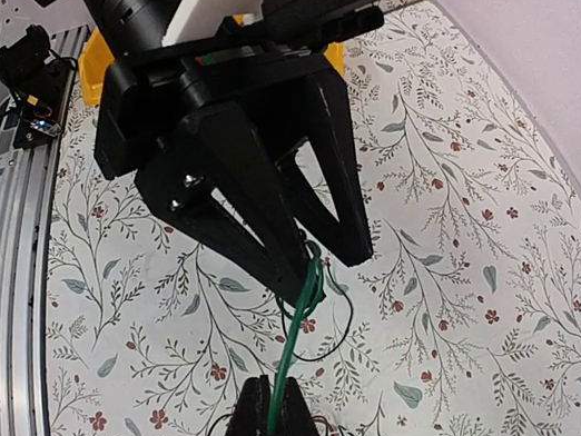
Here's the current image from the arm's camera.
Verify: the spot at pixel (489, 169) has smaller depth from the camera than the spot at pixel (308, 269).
nope
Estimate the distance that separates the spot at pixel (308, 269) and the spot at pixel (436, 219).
33 cm
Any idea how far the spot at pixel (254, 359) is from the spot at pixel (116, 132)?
28 cm
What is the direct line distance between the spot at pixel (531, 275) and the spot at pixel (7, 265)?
62 cm
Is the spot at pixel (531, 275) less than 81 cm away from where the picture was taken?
yep
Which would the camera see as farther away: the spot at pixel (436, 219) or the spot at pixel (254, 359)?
the spot at pixel (436, 219)
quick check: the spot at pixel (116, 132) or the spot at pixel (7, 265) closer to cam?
the spot at pixel (116, 132)
